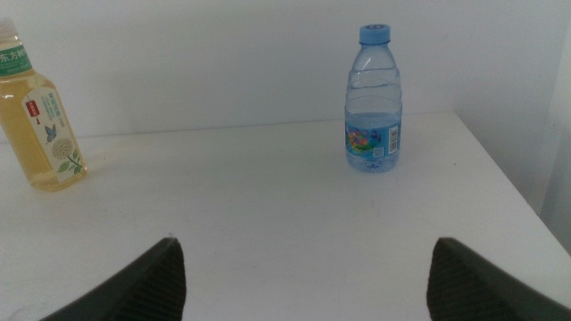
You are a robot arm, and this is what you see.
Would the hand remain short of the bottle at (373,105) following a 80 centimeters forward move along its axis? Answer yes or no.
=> No
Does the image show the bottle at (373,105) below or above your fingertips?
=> The bottle at (373,105) appears above the fingertips in the image.
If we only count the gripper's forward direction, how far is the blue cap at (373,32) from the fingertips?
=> 34.9 centimeters more.
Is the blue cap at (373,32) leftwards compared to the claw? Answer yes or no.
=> No
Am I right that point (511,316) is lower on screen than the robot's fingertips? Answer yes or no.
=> Yes.
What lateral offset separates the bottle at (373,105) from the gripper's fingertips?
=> Close to 9.1 centimeters right.
